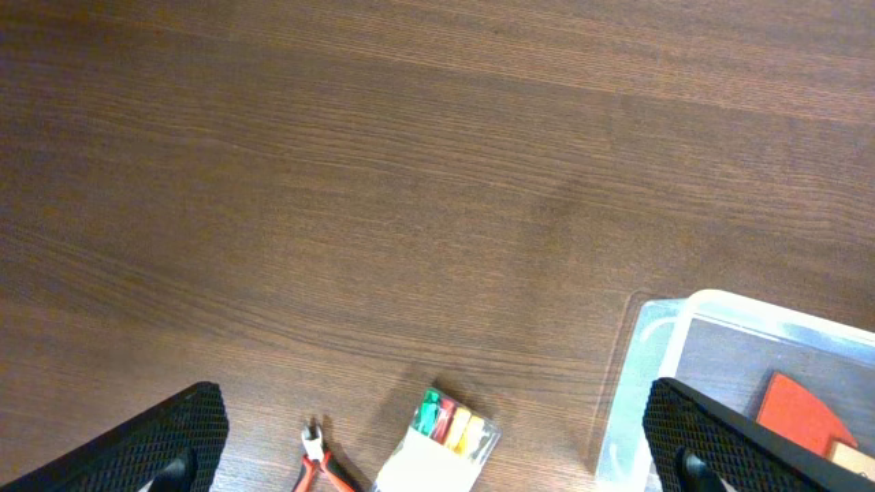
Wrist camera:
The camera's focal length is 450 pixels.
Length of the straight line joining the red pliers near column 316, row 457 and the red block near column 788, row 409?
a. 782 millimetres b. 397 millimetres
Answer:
b
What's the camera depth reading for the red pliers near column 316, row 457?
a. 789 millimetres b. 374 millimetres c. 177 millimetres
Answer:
b
